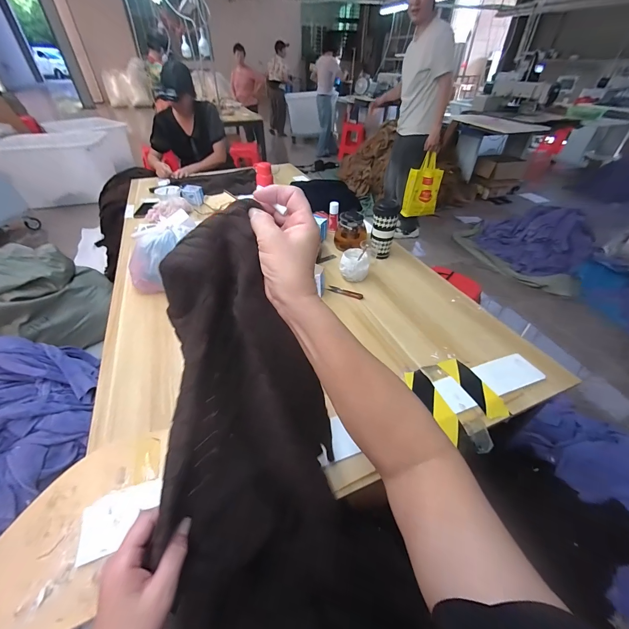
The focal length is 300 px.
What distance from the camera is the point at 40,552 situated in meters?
0.431

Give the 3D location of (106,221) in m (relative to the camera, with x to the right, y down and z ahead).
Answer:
(-1.457, -0.650, 2.064)

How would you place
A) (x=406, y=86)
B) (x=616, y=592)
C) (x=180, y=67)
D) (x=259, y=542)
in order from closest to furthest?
(x=259, y=542) < (x=616, y=592) < (x=180, y=67) < (x=406, y=86)

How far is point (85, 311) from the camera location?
1653mm

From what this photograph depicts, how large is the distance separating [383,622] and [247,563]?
178mm

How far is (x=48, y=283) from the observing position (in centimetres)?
152.3

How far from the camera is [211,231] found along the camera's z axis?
0.917ft

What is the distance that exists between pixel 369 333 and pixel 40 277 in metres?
1.700

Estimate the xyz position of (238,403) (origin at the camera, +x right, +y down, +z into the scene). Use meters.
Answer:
(-0.089, 0.105, 0.346)

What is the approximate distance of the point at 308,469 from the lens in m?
0.420

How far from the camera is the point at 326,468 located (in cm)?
52.0

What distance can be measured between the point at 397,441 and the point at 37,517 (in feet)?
1.898

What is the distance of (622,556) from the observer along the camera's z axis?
0.939m

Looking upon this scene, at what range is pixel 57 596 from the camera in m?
0.394

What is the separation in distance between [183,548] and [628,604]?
144.1cm

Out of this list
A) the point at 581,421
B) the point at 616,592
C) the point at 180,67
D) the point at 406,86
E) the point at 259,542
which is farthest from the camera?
the point at 406,86

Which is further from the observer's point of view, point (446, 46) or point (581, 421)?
point (446, 46)

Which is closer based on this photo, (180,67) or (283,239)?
(283,239)

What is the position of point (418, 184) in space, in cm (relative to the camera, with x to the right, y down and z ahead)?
(85.5, -107.3, 243.5)

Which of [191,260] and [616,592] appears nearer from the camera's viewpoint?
[191,260]

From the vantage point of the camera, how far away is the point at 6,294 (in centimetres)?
139.7

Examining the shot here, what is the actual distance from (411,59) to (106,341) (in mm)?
2739

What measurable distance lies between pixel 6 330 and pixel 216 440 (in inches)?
68.11
